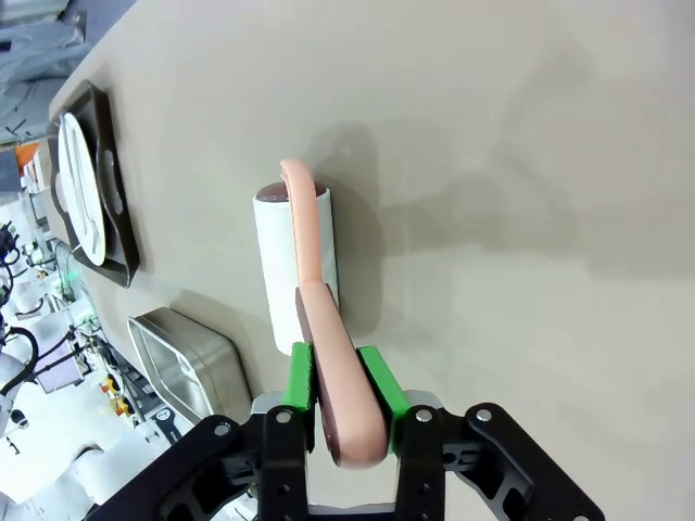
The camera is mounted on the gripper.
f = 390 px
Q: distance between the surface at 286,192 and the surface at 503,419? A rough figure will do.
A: In the real scene, the surface at 286,192 and the surface at 503,419 are separated by 16 cm, point to point.
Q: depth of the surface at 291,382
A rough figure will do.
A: The distance from the camera to the surface at 291,382 comes out to 12 cm.
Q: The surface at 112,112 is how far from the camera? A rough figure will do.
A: In camera coordinates, the surface at 112,112 has a depth of 40 cm.
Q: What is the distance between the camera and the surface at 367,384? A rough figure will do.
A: The surface at 367,384 appears at a camera distance of 13 cm.
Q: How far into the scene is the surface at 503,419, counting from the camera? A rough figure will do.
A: The estimated depth of the surface at 503,419 from the camera is 10 cm.
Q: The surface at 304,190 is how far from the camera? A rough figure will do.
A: The surface at 304,190 sits 19 cm from the camera.
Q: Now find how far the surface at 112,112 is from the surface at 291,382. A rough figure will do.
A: As the crow flies, the surface at 291,382 to the surface at 112,112 is 45 cm.
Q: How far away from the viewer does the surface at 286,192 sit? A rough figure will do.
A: The picture puts the surface at 286,192 at a depth of 21 cm.
